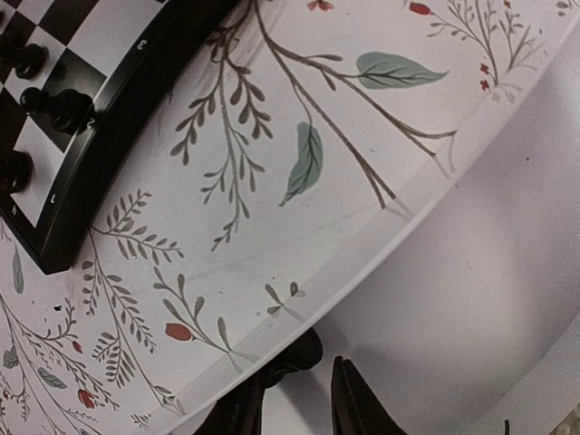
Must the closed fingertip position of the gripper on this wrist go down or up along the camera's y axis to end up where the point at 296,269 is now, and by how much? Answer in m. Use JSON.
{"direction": "up", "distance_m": 0.035}

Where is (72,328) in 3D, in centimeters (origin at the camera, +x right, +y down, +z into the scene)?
(-10.1, 5.2, 11.2)

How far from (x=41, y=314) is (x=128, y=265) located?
6.9 cm

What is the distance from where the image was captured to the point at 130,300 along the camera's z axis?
0.352 feet

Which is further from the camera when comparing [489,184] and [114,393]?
[114,393]

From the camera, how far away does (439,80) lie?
0.09 m

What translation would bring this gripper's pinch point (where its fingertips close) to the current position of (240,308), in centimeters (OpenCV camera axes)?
(-1.9, -2.0, 1.0)

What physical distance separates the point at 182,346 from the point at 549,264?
0.15 m

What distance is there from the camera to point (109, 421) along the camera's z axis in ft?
0.38

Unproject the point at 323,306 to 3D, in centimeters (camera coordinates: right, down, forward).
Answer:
(1.1, 3.0, 10.0)

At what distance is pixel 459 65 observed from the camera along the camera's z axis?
0.300ft

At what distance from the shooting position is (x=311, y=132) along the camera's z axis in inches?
3.85

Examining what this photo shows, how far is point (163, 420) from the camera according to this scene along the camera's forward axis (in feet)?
0.36

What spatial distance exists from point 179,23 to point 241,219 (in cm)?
7.0

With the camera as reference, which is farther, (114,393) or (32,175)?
(114,393)

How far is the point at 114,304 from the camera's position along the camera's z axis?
0.11 m

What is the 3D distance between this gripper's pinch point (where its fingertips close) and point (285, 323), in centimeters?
1.8

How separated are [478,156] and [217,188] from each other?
0.09 m

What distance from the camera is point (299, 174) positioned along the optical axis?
99 mm

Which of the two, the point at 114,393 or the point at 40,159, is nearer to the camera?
the point at 40,159

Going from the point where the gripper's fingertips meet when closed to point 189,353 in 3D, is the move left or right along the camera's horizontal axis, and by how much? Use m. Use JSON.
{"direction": "left", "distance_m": 0.040}

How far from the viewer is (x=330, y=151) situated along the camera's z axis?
9.8cm

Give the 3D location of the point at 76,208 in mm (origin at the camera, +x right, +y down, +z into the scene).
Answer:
(-77, -2, 93)

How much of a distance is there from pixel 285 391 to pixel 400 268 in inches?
2.42

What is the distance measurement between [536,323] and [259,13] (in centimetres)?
16.1
